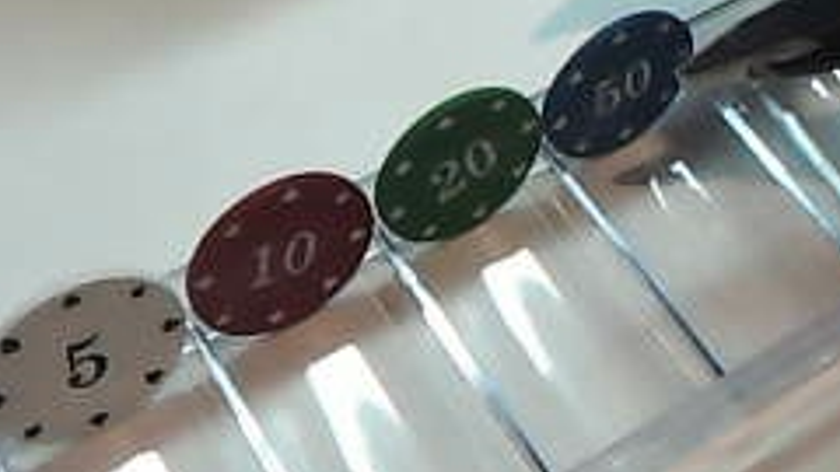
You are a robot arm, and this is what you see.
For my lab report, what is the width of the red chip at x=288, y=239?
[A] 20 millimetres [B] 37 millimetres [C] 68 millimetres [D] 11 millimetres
[B] 37 millimetres

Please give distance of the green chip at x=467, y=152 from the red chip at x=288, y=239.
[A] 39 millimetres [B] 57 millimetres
[A] 39 millimetres

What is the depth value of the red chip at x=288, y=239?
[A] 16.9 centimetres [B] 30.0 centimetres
[B] 30.0 centimetres

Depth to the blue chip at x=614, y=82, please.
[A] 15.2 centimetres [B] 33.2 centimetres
[B] 33.2 centimetres

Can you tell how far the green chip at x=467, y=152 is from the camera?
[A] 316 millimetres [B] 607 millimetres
[A] 316 millimetres

